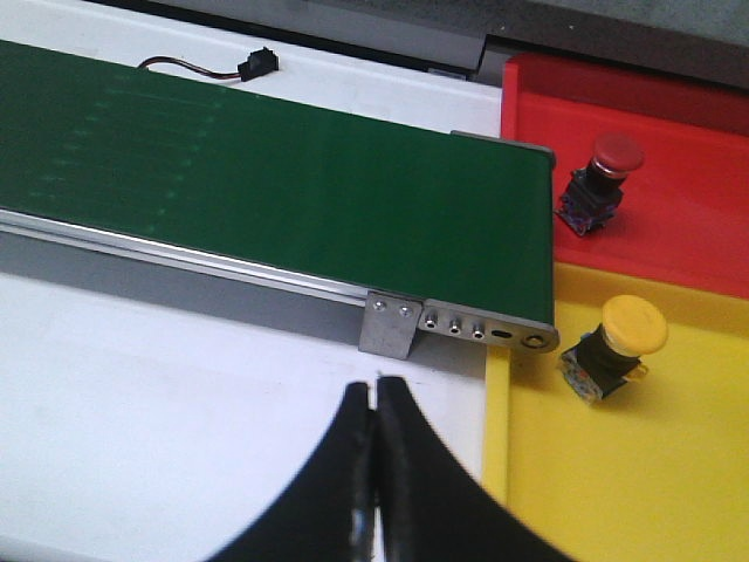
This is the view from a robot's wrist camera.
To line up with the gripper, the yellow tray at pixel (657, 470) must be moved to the left in this image.
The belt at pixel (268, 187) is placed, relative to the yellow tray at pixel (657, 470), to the left in this shot.
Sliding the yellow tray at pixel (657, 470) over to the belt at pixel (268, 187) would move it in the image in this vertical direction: up.
